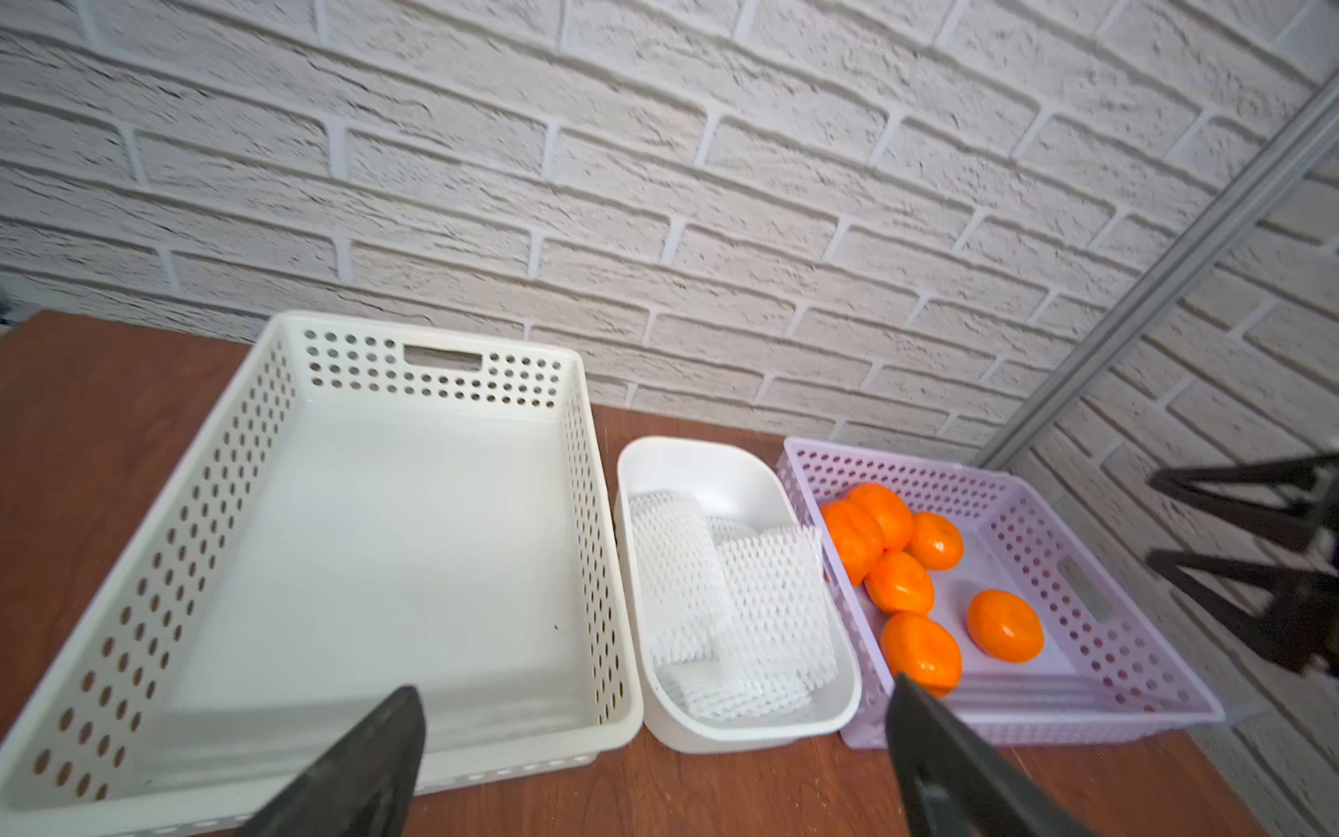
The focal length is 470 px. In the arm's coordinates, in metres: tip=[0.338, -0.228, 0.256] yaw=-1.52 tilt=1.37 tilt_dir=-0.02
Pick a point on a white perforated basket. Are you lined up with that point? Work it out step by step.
White perforated basket: pixel (434, 353)
Spot straight below the gripper: below the picture
Error right in the picture ≈ -0.169 m
Error up in the picture ≈ 0.360 m
Picture right, in the arm's axes = (cos(yaw), sin(yaw)) = (cos(-1.52), sin(-1.52)) = (0.051, -0.999)
Picture up, in the arm's axes = (-sin(yaw), cos(yaw)) = (0.999, 0.051)
Move = error right × picture right + error up × picture up = -0.169 × (0.051, -0.999) + 0.360 × (0.999, 0.051) = (0.351, 0.187) m
Goal = tip + move = (0.338, -0.228) + (0.351, 0.187) = (0.689, -0.041) m
Length of the move = √(0.351² + 0.187²) = 0.398 m
Lined up (within 0.02 m)? 0.398 ≥ 0.02, so no
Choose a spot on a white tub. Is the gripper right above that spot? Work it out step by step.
White tub: pixel (695, 448)
Spot straight below the gripper: below the picture
Error right in the picture ≈ 0.096 m
Error up in the picture ≈ 0.309 m
Picture right, in the arm's axes = (cos(yaw), sin(yaw)) = (cos(-1.52), sin(-1.52)) = (0.051, -0.999)
Picture up, in the arm's axes = (-sin(yaw), cos(yaw)) = (0.999, 0.051)
Move = error right × picture right + error up × picture up = 0.096 × (0.051, -0.999) + 0.309 × (0.999, 0.051) = (0.314, -0.080) m
Goal = tip + move = (0.338, -0.228) + (0.314, -0.080) = (0.652, -0.308) m
Length of the move = √(0.314² + (-0.080)²) = 0.324 m
Lined up (within 0.02 m)? 0.324 ≥ 0.02, so no
